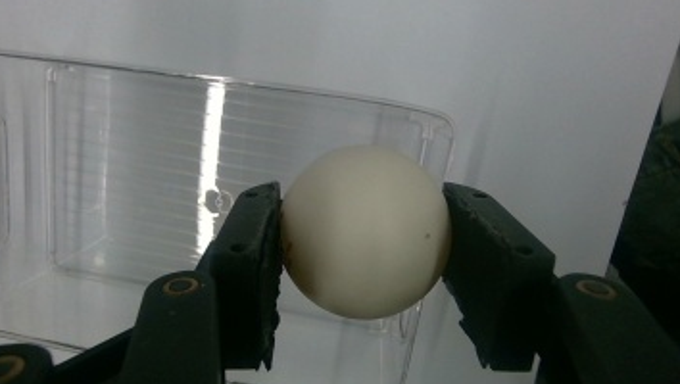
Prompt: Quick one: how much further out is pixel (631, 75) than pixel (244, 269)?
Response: 18.4 centimeters

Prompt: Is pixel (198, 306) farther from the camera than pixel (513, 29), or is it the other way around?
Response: pixel (513, 29)

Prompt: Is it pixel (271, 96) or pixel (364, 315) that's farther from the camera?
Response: pixel (271, 96)

